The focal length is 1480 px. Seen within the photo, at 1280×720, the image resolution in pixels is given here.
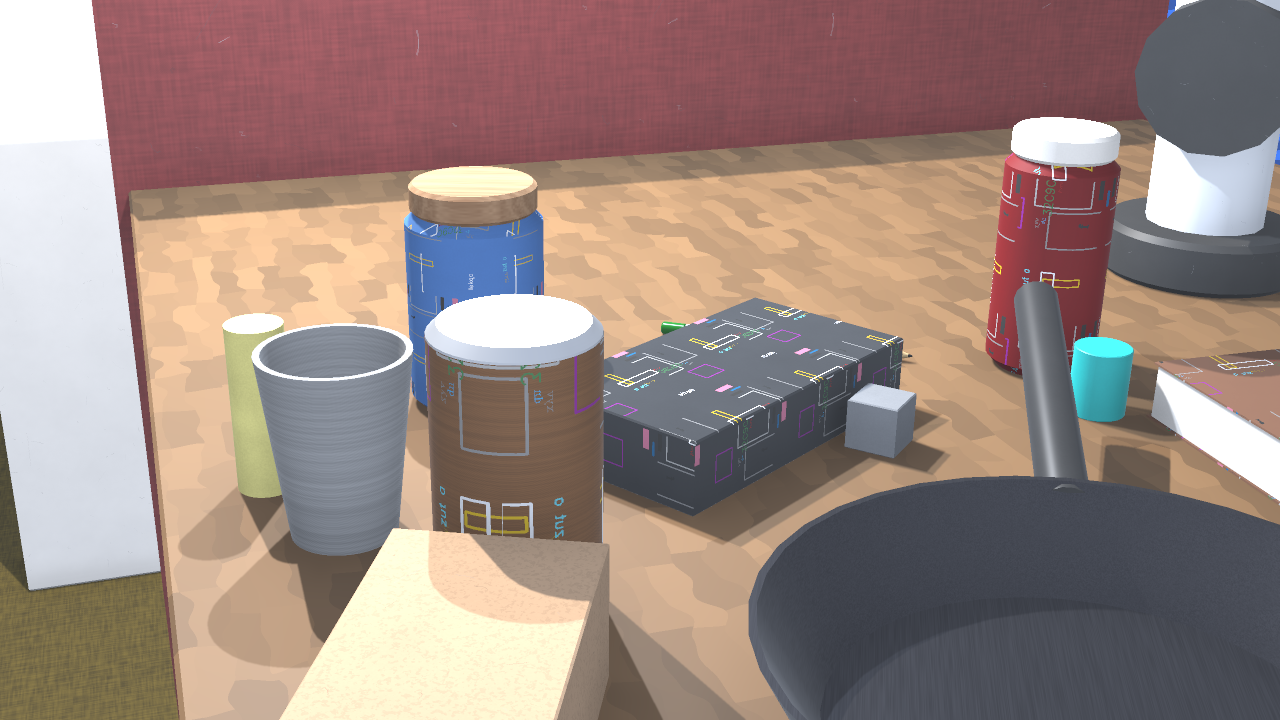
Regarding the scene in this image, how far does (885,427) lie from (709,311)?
222 millimetres

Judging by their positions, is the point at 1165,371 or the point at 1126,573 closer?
the point at 1126,573

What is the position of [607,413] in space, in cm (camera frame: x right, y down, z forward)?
(-1.5, 2.5, 68.1)

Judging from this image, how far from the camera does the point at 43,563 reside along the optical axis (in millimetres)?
1831

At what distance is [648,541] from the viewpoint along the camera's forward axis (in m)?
0.642

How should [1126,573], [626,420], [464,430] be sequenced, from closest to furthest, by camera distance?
[464,430], [1126,573], [626,420]

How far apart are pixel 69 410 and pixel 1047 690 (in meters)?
1.495

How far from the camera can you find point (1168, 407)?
759 millimetres

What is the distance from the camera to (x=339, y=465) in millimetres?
606

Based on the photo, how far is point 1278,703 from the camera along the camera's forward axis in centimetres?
52.8

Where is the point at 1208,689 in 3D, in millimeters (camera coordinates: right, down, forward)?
(206, 119, 536)

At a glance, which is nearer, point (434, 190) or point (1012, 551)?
point (1012, 551)

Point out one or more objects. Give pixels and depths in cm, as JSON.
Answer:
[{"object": "box", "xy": [734, 399], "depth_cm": 69.5}, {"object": "can", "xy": [516, 418], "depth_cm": 52.4}]

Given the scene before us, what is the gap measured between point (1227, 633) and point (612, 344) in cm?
39.9

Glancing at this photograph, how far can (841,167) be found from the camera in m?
1.261

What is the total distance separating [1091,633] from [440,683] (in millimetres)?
267

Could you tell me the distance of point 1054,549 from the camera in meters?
0.597

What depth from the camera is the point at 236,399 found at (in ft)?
2.166
